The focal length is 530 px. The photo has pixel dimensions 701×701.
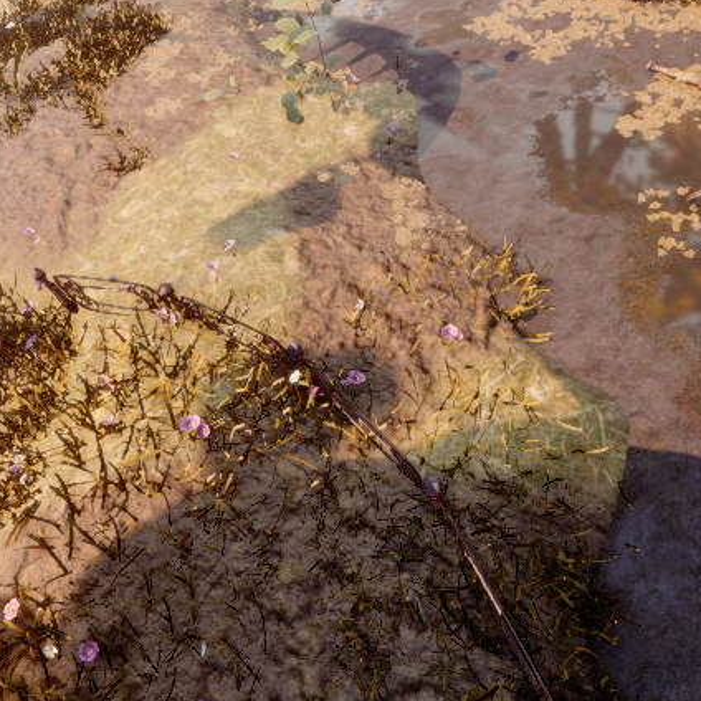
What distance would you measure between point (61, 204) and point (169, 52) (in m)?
5.07

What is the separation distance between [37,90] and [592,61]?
11.7 m

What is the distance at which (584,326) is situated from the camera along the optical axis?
6524 mm

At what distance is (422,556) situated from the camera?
493 cm

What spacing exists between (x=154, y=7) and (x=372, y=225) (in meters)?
10.6

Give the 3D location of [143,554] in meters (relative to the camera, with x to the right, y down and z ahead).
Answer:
(-1.87, 1.81, 5.27)

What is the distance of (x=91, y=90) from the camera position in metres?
11.0

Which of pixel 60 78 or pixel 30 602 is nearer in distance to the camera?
pixel 30 602

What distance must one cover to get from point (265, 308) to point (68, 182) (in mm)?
5300

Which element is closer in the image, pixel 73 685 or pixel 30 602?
pixel 73 685

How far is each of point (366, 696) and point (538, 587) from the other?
1.60 meters

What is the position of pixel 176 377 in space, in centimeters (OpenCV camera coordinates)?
(-200, 26, 637)

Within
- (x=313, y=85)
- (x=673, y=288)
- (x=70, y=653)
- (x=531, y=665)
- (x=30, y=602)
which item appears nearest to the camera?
(x=531, y=665)

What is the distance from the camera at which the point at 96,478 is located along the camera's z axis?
17.5 ft

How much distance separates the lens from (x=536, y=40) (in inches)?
395

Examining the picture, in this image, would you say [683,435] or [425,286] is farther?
[425,286]

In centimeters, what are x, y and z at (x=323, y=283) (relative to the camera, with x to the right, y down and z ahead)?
(-36, -99, 745)

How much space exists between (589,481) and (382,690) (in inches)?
107

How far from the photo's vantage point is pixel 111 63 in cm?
1148

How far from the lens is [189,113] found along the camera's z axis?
33.4 ft

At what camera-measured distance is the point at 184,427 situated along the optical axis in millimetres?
5512

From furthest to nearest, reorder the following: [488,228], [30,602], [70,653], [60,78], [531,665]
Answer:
[60,78] → [488,228] → [30,602] → [70,653] → [531,665]

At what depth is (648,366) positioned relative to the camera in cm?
609
